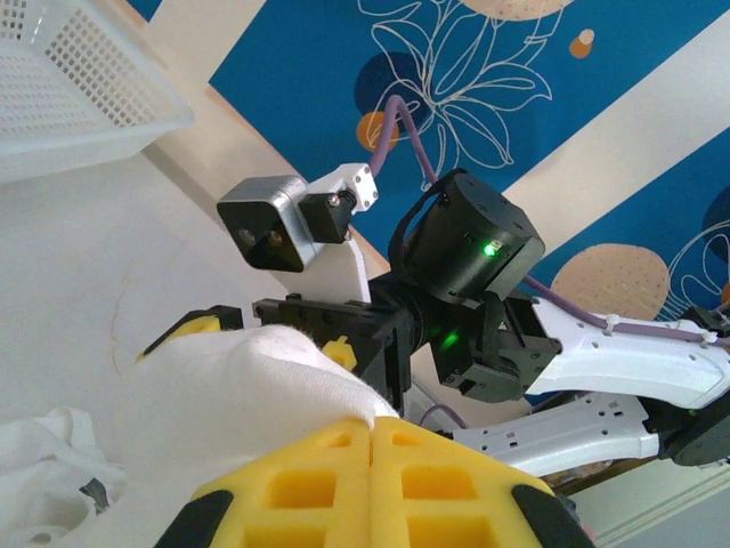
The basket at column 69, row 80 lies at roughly 612 mm from the camera.
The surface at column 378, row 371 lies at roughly 183 mm from the camera.
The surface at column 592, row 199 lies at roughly 639 mm from the camera.
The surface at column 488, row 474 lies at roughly 67 mm from the camera.
